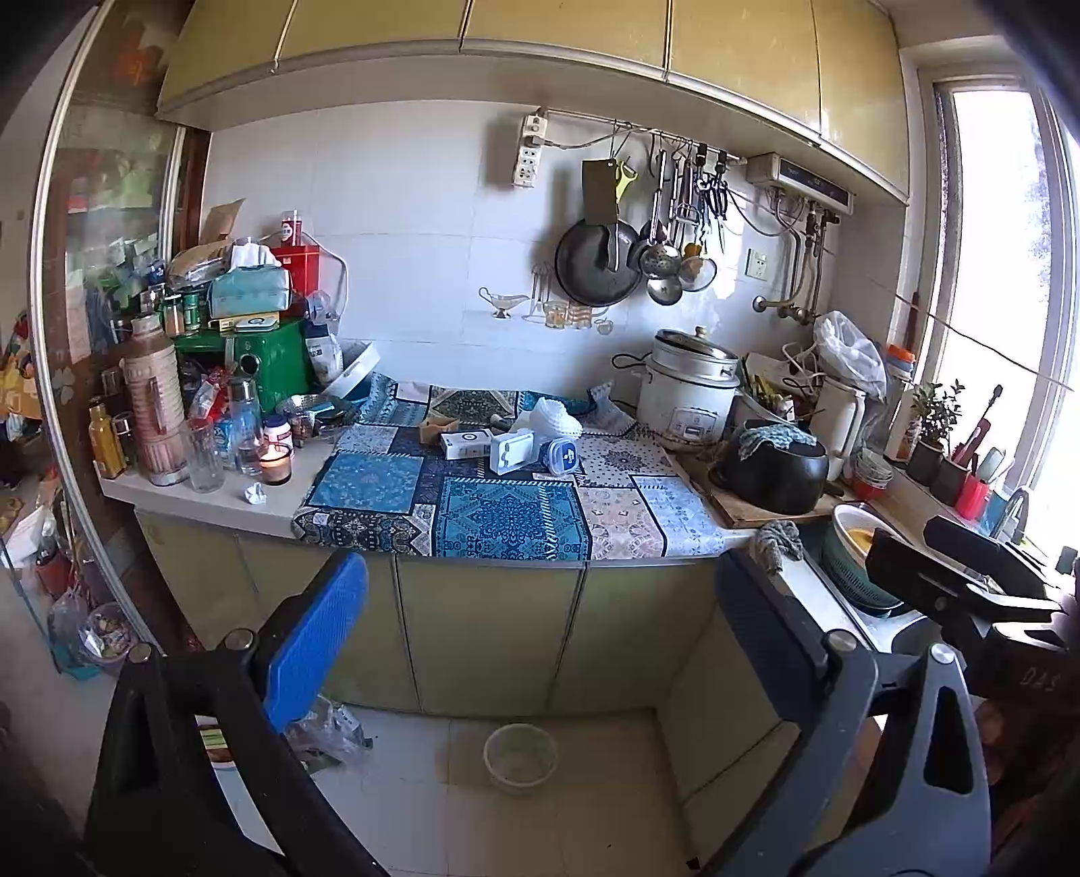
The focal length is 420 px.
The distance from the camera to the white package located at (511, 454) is 82.8 centimetres.
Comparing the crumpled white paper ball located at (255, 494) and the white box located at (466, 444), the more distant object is the white box.
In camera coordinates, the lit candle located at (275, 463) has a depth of 65.6 centimetres.
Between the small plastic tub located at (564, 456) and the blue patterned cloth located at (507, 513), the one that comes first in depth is the blue patterned cloth.
